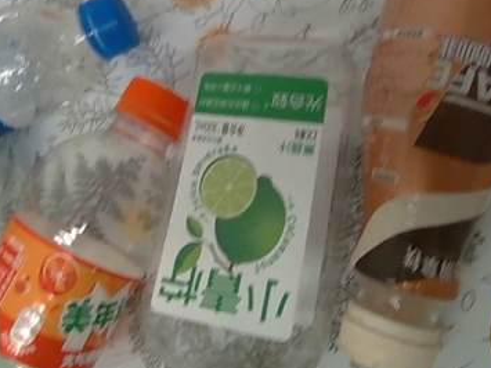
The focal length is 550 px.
The gripper is, relative to the brown coffee bottle seen at (461, 125) in this image, on the left.
Toward the brown coffee bottle seen at (461, 125), the lime-labelled bottle seen at (245, 223) must move in the image in this vertical direction: up.
Left/right direction to push the brown coffee bottle seen at (461, 125) to the lime-labelled bottle seen at (245, 223): left.
